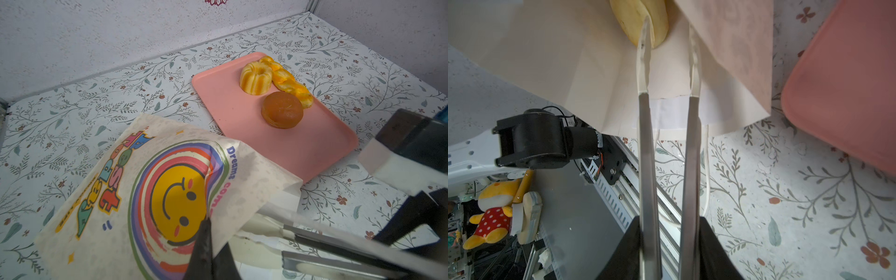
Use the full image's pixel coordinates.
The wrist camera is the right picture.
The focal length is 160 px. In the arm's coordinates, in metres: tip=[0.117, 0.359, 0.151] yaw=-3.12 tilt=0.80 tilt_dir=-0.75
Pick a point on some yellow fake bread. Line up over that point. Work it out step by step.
Yellow fake bread: pixel (634, 16)
Spot straight below the gripper: (729, 183)
Gap right in the picture: about -0.054 m
Gap up in the picture: about 0.163 m
Picture right, in the arm's axes = (cos(yaw), sin(yaw)) = (cos(-3.12), sin(-3.12)) = (-1.000, -0.022)
Picture up, in the arm's axes = (-sin(yaw), cos(yaw)) = (0.022, -1.000)
Move = gap right * picture right + gap up * picture up = -0.054 * (-1.000, -0.022) + 0.163 * (0.022, -1.000) = (0.058, -0.162) m
New position = tip + move = (0.117, 0.359) + (0.058, -0.162) = (0.175, 0.197) m
Distance to move = sqrt(0.058^2 + (-0.162)^2) = 0.172 m
Lined up before the move (within 0.02 m)? 0.172 >= 0.02, so no
